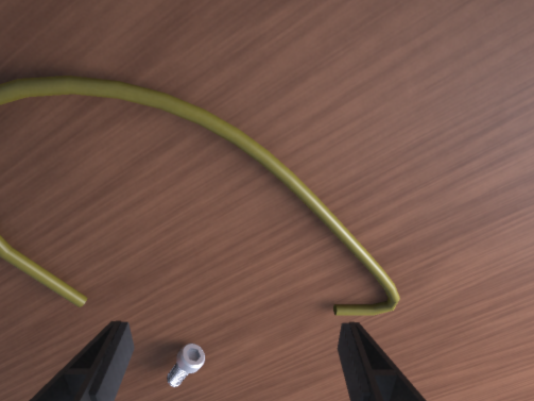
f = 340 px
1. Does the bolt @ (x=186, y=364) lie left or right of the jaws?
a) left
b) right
a
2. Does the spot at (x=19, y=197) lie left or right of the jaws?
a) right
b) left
b
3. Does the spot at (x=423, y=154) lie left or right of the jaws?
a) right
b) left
a
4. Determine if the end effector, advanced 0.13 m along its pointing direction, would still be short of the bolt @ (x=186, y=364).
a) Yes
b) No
b
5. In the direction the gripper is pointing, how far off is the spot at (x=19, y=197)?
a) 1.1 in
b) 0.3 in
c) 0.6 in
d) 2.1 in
d
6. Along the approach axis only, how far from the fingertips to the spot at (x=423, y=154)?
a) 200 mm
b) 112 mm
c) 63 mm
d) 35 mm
c
